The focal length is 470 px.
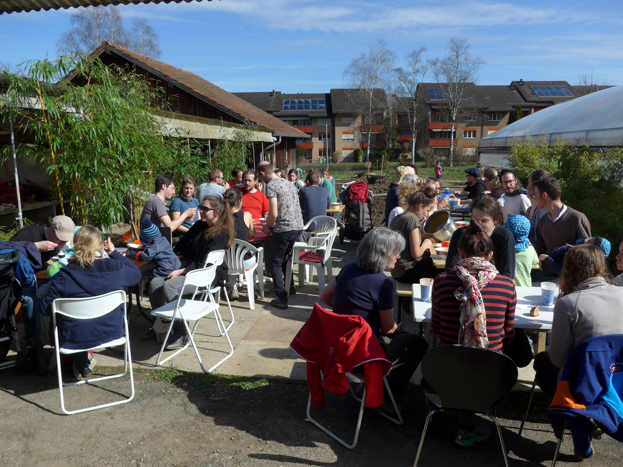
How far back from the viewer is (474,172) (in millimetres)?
8484

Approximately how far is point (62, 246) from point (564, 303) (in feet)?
12.6

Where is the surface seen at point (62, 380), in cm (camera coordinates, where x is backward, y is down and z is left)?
(-366, 114, 193)

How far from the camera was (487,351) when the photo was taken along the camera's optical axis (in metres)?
2.36

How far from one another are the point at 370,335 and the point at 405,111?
46108 millimetres

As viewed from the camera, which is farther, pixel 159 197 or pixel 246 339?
pixel 159 197

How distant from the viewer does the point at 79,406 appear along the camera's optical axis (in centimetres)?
333

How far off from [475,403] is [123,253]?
132 inches

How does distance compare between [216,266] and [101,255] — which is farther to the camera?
[216,266]

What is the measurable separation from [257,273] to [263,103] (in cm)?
4829

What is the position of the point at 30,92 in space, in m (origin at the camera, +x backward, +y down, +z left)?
(-5.25, -1.56, 3.12)

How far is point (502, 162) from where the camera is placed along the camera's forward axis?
1470cm

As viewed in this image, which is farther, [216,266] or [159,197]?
[159,197]

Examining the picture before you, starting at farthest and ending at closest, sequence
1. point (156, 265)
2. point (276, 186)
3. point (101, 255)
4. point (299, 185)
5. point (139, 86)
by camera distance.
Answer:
point (299, 185) → point (139, 86) → point (276, 186) → point (156, 265) → point (101, 255)

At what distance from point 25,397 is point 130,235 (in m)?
3.75

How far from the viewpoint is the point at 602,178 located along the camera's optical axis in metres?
6.62

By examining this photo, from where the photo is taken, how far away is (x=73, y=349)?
327 cm

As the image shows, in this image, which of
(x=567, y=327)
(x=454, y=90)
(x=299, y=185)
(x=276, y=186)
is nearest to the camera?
(x=567, y=327)

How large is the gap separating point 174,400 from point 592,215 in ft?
19.1

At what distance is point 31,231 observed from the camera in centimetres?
427

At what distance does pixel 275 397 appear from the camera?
346cm

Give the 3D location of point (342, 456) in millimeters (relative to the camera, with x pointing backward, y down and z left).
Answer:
(-2789, 1317, -181)

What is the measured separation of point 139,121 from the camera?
6.84 meters
